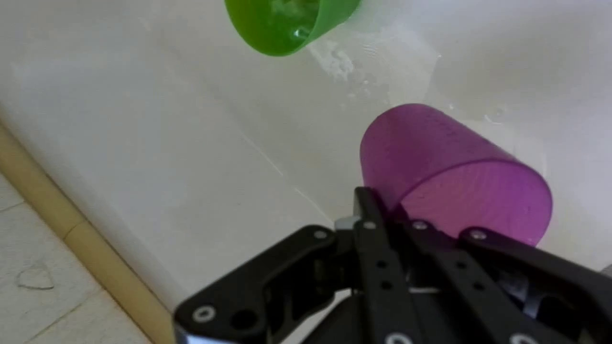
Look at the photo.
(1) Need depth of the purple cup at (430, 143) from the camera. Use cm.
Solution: It's roughly 14.4 cm from the lens.
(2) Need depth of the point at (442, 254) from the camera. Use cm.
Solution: It's roughly 10.2 cm from the lens.
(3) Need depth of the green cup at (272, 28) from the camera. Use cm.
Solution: It's roughly 25.5 cm from the lens.
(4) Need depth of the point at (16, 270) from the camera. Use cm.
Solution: It's roughly 28.3 cm from the lens.
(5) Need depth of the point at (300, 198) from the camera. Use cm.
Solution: It's roughly 38.8 cm from the lens.
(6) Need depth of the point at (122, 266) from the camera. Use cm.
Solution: It's roughly 29.3 cm from the lens.
